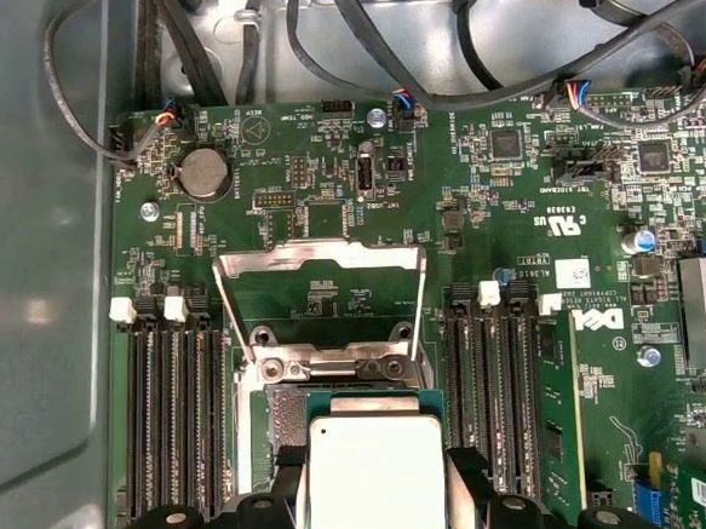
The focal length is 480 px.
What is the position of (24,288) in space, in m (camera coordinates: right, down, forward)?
(-0.103, 0.008, 0.147)

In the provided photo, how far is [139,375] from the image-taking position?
0.607 feet

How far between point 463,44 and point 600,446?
17.1 centimetres

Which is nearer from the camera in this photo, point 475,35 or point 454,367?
point 454,367

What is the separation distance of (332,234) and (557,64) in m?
0.127

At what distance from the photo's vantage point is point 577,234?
190 millimetres

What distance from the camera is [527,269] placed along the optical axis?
189mm

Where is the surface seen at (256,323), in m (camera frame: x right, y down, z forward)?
(-0.039, 0.024, 0.190)

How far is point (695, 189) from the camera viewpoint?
0.624ft

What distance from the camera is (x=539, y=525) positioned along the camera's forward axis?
9.6 centimetres

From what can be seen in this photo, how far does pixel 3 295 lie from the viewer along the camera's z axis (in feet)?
0.451

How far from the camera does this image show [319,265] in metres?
0.192

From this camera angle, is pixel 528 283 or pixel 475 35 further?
pixel 475 35

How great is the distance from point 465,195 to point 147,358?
142 mm

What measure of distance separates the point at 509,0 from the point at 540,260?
122mm

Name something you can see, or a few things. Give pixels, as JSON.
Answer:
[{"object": "thin silvery cpu cover", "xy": [322, 256]}]

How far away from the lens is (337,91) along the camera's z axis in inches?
8.38

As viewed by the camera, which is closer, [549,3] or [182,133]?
[182,133]
